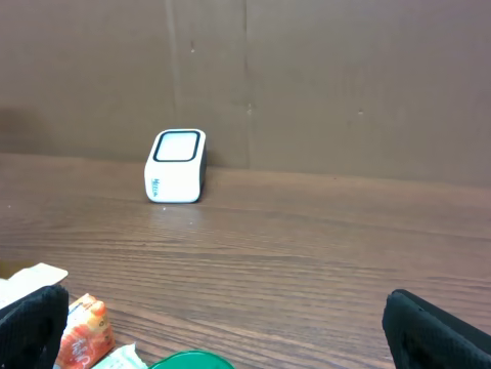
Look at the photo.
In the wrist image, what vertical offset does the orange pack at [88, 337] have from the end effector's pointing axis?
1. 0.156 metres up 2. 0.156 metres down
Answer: 2
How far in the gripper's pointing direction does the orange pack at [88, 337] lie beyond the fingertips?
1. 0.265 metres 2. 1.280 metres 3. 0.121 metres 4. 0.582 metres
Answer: 3
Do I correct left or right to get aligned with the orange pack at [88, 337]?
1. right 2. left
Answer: 2
